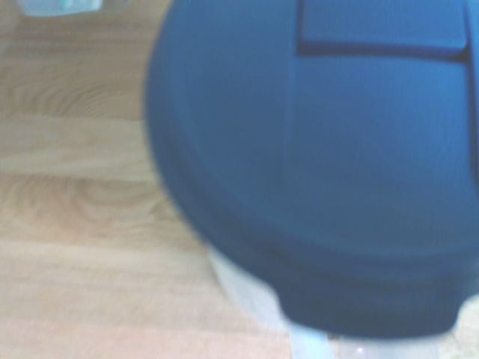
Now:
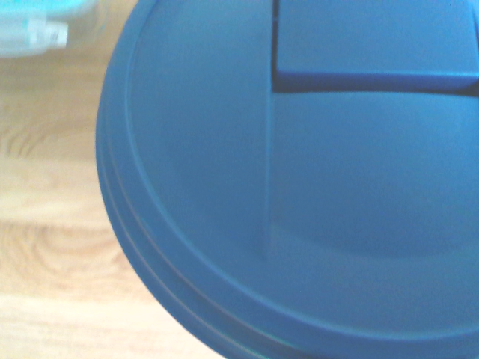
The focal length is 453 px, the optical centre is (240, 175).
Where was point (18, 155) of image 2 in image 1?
[55, 114]
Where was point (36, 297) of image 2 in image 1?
[77, 245]
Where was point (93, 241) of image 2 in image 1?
[131, 194]
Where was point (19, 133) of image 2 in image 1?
[56, 94]
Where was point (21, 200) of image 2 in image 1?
[60, 156]
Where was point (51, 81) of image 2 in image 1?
[85, 46]
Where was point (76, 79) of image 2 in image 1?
[109, 44]
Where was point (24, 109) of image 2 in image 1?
[60, 71]
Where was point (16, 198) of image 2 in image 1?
[54, 154]
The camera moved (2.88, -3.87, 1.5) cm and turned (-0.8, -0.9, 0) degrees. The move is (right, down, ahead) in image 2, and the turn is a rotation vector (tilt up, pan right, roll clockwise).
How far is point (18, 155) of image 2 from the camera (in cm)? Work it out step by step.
In image 1: (55, 114)
Lens distortion: small
With the camera's turn undone = (55, 114) rotated by (0.8, 0.9, 0) degrees = (63, 108)
Disparity in y = 108 - 155 = -47 px
Pixels from centre = 108 - 175 = -67 px
Depth = (focal length * move down - pixels from centre * move ahead) / disparity = (453 * (-3.87) - (-67) * 1.5) / (-47) = (-1753.11 - (-100.5)) / (-47) = -1652.61 / (-47) = 35.2 cm
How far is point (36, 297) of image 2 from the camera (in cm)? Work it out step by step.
In image 1: (77, 245)
Lens distortion: small
With the camera's turn undone = (77, 245) rotated by (0.8, 0.9, 0) degrees = (85, 238)
Disparity in y = 238 - 297 = -59 px
Pixels from centre = 238 - 175 = 63 px
Depth = (focal length * move down - pixels from centre * move ahead) / disparity = (453 * (-3.87) - 63 * 1.5) / (-59) = (-1753.11 - 94.5) / (-59) = -1847.61 / (-59) = 31.3 cm
